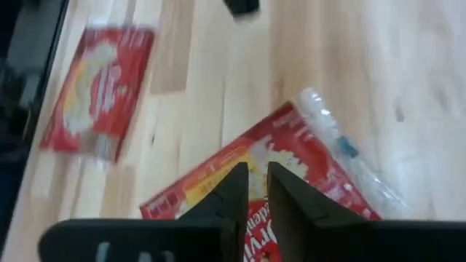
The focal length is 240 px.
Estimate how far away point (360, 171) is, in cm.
16.4
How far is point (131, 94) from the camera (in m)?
0.255
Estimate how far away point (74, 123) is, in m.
0.263
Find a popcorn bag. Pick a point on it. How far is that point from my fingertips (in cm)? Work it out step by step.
Where the fingertips would meet: pixel (257, 172), depth ≈ 10.9 cm
Popcorn bag: pixel (86, 129), depth ≈ 25.4 cm
Ahead = object depth - fingertip depth = 25.4 - 10.9 = 14.5 cm
Right of the fingertips ≈ -17.2 cm
Down from the fingertips ≈ -2.1 cm
Straight-line distance = √(ahead² + right² + down²) = √(14.5² + (-17.2)² + (-2.1)²) = 22.6 cm
